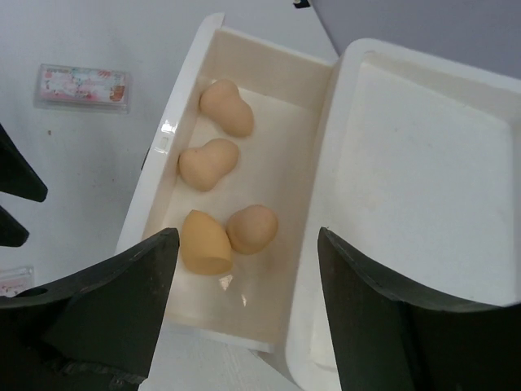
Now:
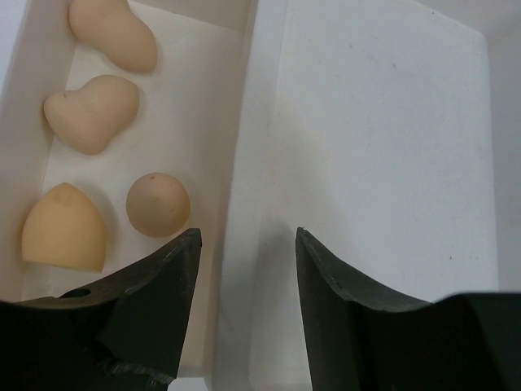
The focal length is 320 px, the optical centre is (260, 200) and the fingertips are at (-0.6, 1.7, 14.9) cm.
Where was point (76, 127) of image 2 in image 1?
[201, 173]
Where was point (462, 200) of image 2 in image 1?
[485, 253]
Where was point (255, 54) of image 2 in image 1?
[328, 134]
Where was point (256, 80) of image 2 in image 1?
[327, 151]
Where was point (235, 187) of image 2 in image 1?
[309, 221]
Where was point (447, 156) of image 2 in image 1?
[472, 217]
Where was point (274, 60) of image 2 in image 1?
[340, 138]
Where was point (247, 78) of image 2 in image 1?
[321, 150]
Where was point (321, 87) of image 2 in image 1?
[372, 158]
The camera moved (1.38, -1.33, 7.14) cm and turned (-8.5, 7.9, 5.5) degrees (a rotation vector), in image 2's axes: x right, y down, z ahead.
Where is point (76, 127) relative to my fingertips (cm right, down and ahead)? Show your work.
In image 1: (201, 173)
Lens distortion: small
With the camera's turn undone = (201, 173) rotated by (8.5, -7.9, -5.5) degrees = (147, 131)
Disparity in x = 147 − 76 = 71 px
Pixels from centre = 147 − 260 = -113 px
Depth = (focal length × move right − pixels from centre × move ahead) ÷ disparity = (320 × 1.38 − (-113) × 7.14) ÷ 71 = (441.6 − (-806.82)) ÷ 71 = 1248.42 ÷ 71 = 17.6 cm
Right of the camera ≈ -10.3 cm
Down from the camera ≈ -4.1 cm
Offset = (right, down, depth) − fingertips = (-10.3, -4.1, 17.6) − (-0.6, 1.7, 14.9) = (-9.7, -5.8, 2.7) cm
Would the fingertips close on that exact spot? no
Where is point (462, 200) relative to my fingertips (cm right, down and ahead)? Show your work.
In image 1: (485, 253)
Lens distortion: small
With the camera's turn undone = (485, 253) rotated by (8.5, -7.9, -5.5) degrees = (424, 185)
Disparity in x = 424 − 462 = -38 px
Pixels from centre = 424 − 260 = 164 px
Depth = (focal length × move right − pixels from centre × move ahead) ÷ disparity = (320 × 1.38 − 164 × 7.14) ÷ (-38) = (441.6 − 1170.96) ÷ (-38) = -729.36 ÷ (-38) = 19.2 cm
Right of the camera ≈ 12.3 cm
Down from the camera ≈ 0.0 cm
Offset = (right, down, depth) − fingertips = (12.3, 0.0, 19.2) − (-0.6, 1.7, 14.9) = (12.9, -1.7, 4.3) cm
Would the fingertips close on that exact spot? no
